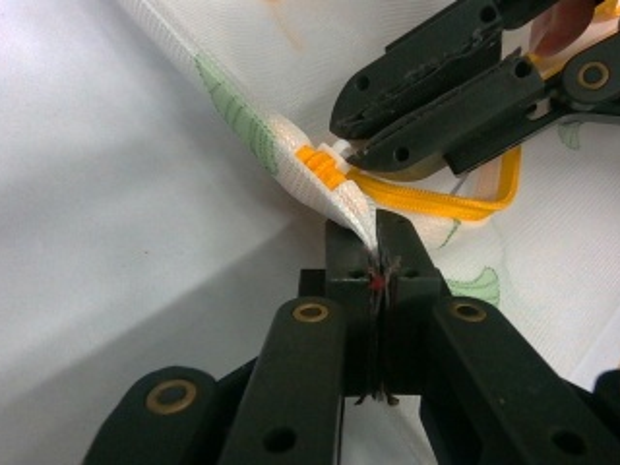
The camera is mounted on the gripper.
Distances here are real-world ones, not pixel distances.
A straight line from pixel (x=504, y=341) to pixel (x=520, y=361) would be 0.4 centimeters long.
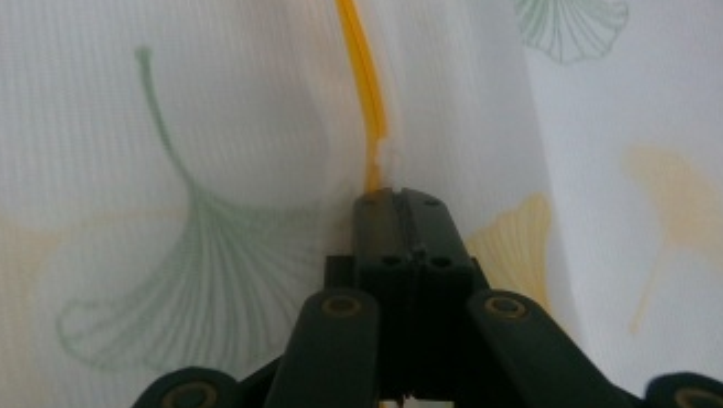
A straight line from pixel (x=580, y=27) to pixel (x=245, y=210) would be 11.3 centimeters long.
